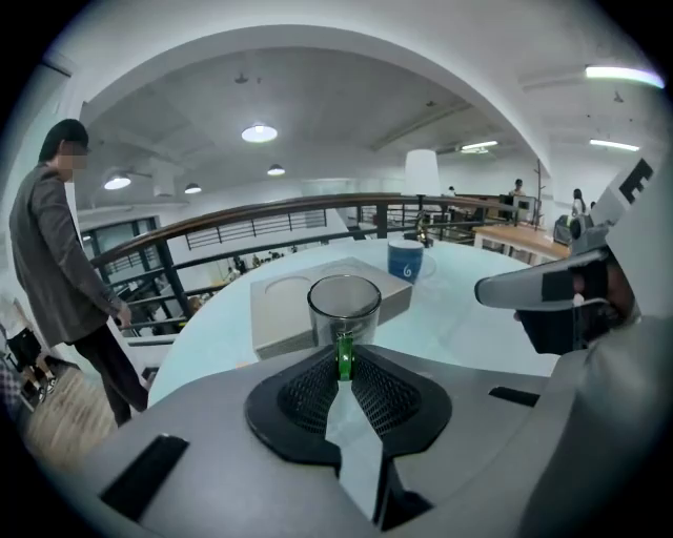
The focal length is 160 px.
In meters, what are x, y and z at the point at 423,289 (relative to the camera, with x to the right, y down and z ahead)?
(0.177, 0.046, 0.319)

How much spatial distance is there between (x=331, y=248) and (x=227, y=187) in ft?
20.565

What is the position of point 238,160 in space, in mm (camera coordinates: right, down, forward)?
(-3291, -3479, 4013)

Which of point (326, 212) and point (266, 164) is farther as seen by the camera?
point (326, 212)

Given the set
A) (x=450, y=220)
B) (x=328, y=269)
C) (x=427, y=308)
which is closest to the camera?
(x=427, y=308)

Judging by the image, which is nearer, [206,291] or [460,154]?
[206,291]

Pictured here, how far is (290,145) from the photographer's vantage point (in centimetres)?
431.5

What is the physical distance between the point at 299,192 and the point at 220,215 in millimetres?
5842

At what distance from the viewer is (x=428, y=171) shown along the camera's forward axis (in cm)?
49.9

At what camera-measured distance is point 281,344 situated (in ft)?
0.504

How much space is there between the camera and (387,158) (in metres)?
5.694

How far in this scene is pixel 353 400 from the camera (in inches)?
5.19

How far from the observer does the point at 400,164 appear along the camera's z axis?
6064mm

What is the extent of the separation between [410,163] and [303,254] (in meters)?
0.548

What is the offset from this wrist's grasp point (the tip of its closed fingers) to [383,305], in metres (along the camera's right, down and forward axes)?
(0.052, -0.001, 0.107)

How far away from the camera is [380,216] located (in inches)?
38.13

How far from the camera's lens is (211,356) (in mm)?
176

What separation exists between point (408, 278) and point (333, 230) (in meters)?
5.465

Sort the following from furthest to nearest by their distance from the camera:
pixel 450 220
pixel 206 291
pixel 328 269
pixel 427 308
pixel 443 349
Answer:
pixel 450 220 > pixel 206 291 > pixel 328 269 > pixel 427 308 > pixel 443 349

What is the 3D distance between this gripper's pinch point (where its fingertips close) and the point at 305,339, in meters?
0.080

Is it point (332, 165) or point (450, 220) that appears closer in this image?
point (450, 220)

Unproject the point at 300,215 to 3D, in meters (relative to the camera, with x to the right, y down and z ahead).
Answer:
(-1.577, -2.045, 5.930)

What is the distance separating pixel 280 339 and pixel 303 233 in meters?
6.040

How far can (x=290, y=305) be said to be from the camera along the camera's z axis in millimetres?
213

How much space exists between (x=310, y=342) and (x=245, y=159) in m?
6.120

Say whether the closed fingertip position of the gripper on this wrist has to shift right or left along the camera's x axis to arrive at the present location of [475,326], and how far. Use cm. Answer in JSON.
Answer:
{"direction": "right", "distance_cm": 20.5}

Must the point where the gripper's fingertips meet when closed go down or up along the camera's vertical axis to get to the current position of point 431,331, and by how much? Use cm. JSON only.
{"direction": "down", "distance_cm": 4.0}
